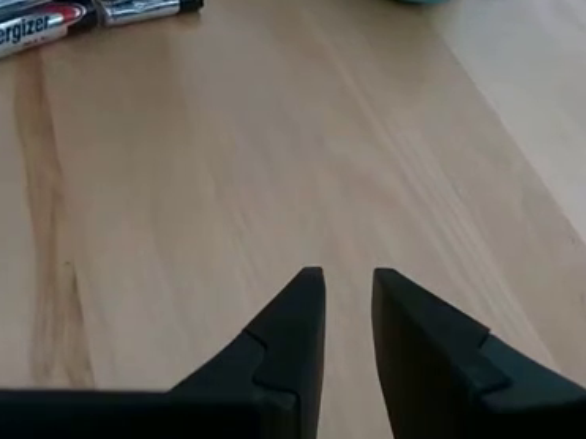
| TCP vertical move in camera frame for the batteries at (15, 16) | up |
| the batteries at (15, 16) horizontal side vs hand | left |
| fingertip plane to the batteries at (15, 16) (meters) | 0.090 |
